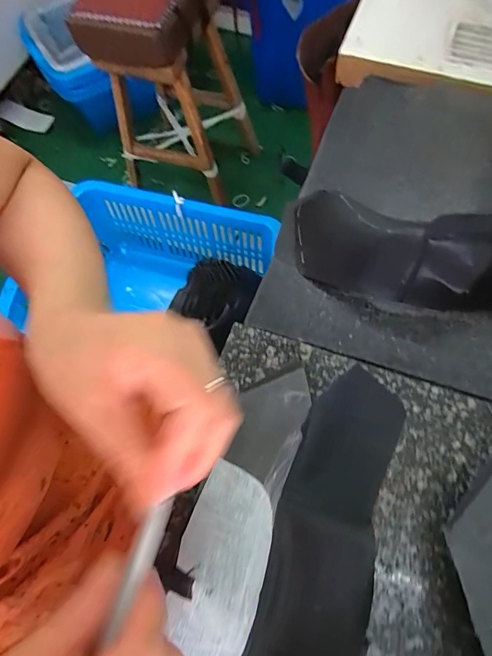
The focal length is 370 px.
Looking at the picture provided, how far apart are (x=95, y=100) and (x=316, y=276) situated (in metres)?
1.455

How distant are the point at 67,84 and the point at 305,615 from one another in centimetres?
172.9

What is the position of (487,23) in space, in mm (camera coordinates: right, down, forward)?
(326, -396, 519)

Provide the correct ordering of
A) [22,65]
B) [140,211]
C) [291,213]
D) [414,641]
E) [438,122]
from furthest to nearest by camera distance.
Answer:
1. [22,65]
2. [140,211]
3. [438,122]
4. [291,213]
5. [414,641]

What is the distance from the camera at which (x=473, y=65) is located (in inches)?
18.81

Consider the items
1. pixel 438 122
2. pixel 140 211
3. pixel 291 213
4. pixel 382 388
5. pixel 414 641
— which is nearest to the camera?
pixel 414 641

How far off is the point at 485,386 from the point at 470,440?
0.048m

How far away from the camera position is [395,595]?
0.216 meters

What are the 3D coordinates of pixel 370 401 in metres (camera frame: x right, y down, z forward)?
(0.102, 0.062, 0.281)

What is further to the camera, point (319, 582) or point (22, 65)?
point (22, 65)

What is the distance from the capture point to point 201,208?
34.70 inches

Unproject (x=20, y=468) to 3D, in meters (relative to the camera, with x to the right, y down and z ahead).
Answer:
(-0.148, 0.098, 0.255)

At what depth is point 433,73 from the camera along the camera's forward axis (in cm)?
48.2

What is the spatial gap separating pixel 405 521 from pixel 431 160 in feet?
1.384

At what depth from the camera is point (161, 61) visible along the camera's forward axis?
40.20 inches

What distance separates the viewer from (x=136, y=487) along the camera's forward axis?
15.6 centimetres

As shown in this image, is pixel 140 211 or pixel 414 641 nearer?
pixel 414 641

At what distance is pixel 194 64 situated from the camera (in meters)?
1.664

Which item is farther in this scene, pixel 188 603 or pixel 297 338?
pixel 297 338

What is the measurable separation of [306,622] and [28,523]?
0.780 feet

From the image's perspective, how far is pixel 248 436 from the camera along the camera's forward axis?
10.83 inches

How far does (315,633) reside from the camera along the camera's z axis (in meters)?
0.197

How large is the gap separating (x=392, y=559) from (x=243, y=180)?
4.891ft
